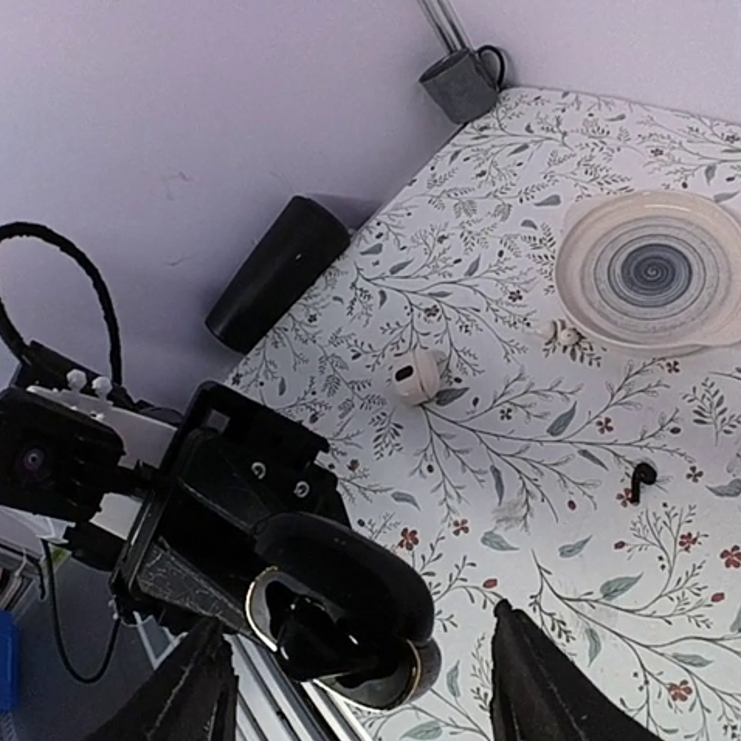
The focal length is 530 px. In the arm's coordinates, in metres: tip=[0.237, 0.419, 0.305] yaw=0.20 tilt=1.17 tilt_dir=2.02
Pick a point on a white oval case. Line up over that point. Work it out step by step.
White oval case: pixel (417, 374)
Going straight down, the gripper lands at: (405, 649)
Error right in the image ≈ -0.090 m, ignoring height (the point only appears right of the landing spot because of the viewpoint)
Error up in the image ≈ 0.274 m
Image right, in the arm's axes = (cos(yaw), sin(yaw)) = (cos(0.20), sin(0.20)) = (0.980, 0.199)
Image up, in the arm's axes = (-sin(yaw), cos(yaw)) = (-0.199, 0.980)
Move = error right * image right + error up * image up = -0.090 * (0.980, 0.199) + 0.274 * (-0.199, 0.980) = (-0.143, 0.251) m
Goal = tip + move = (0.237, 0.419) + (-0.143, 0.251) = (0.094, 0.670) m
Length of the move = sqrt((-0.143)^2 + 0.251^2) = 0.289 m
Lined up to begin with (within 0.02 m)? 0.289 >= 0.02, so no
